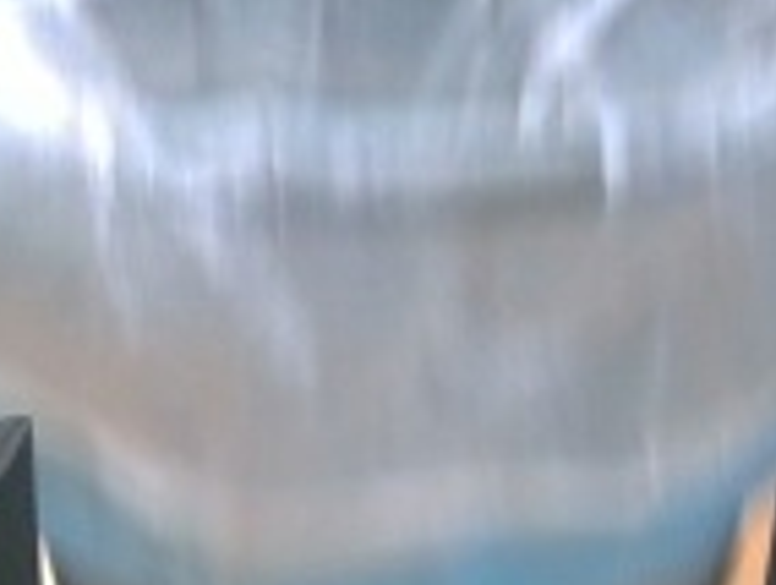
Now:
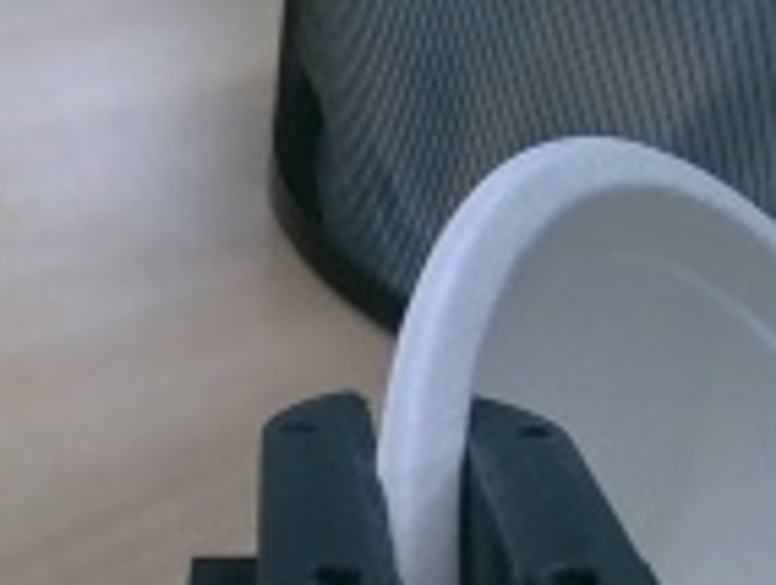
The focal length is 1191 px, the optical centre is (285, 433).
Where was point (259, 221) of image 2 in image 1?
out of view
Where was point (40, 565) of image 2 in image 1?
out of view
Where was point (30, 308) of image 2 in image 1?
out of view
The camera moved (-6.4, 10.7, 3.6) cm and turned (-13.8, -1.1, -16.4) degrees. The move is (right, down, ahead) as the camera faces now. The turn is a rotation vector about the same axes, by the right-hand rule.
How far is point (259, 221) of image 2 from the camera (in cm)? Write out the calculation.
Same point in image 1: out of view, so can't triangulate
Estimated depth ~ 38.7 cm
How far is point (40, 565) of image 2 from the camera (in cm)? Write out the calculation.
Same point in image 1: out of view, so can't triangulate
Estimated depth ~ 27.7 cm
